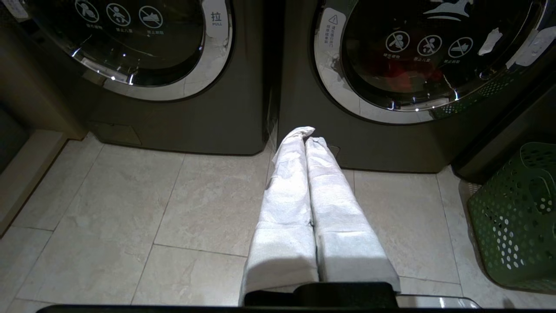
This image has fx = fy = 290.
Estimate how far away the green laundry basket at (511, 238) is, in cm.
87.7
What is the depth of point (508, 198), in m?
0.850
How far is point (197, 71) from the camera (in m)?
0.798
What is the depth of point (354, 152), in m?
1.048
